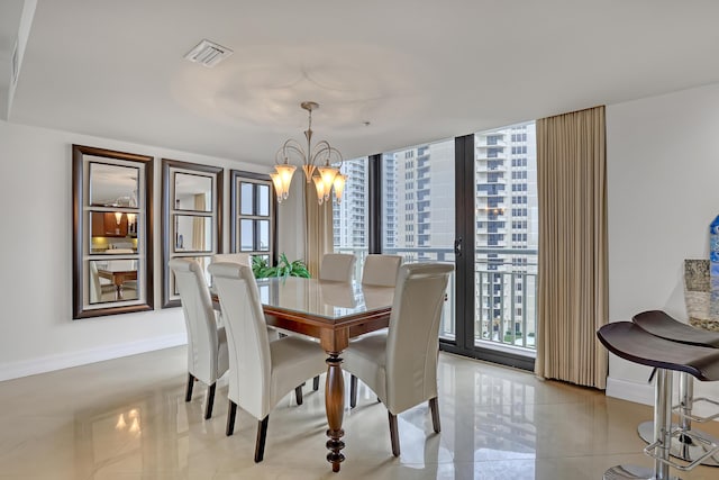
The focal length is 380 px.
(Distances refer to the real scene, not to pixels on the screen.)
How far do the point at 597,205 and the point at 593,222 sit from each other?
0.14 meters

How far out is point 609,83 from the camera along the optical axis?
260cm

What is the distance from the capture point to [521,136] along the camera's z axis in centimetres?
375

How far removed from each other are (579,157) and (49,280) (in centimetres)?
491

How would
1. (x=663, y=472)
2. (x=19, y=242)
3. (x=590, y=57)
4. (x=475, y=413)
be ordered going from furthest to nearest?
(x=19, y=242), (x=475, y=413), (x=590, y=57), (x=663, y=472)

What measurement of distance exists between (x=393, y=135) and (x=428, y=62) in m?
1.60

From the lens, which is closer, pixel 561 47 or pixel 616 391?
pixel 561 47

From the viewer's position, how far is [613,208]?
119 inches

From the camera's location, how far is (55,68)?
2352 millimetres

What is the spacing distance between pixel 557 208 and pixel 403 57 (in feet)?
6.44

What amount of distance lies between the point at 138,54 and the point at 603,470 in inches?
135

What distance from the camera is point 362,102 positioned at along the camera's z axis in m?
2.94

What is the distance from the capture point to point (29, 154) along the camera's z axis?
11.7 ft

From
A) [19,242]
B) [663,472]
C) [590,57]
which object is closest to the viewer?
[663,472]

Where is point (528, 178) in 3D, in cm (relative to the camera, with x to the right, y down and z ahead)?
(164, -60, 372)

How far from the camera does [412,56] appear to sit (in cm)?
222

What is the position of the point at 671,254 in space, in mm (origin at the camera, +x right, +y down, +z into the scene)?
(2254, 106, 2770)

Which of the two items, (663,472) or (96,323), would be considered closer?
(663,472)

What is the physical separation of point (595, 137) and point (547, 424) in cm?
220

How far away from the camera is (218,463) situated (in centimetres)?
211

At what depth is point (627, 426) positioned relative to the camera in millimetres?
2508

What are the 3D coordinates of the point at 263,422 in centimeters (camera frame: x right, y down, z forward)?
(-53, 101, 213)
